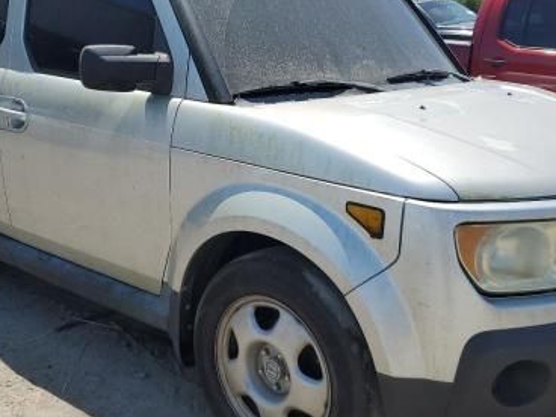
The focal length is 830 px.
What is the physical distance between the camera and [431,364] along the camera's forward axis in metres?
2.62

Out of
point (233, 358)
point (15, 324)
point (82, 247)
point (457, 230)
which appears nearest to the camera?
point (457, 230)

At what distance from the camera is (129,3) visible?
141 inches

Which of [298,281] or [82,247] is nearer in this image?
[298,281]

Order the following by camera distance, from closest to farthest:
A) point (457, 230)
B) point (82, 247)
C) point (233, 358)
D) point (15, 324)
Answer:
point (457, 230)
point (233, 358)
point (82, 247)
point (15, 324)

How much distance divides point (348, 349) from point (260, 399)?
0.54m

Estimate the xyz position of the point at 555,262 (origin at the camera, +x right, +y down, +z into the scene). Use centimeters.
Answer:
(88, 17, 267)

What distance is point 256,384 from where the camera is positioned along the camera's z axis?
10.4 feet

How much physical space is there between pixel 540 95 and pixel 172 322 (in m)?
1.96

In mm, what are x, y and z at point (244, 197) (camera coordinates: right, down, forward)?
(-124, -41, 3025)

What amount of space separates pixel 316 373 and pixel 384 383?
344 millimetres

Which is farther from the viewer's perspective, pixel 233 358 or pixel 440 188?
pixel 233 358

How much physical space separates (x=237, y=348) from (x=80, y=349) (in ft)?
4.41

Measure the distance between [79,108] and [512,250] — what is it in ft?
6.62

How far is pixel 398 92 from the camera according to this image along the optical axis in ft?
11.7

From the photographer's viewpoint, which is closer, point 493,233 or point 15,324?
point 493,233

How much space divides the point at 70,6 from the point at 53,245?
1145 mm

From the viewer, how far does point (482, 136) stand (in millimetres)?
2967

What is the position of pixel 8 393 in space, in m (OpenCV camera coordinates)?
(-1.23, 0.85, 3.76)

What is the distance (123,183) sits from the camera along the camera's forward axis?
351 cm

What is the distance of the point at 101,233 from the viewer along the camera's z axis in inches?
145

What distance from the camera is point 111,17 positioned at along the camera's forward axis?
3684 millimetres

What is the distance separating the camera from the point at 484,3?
846 cm
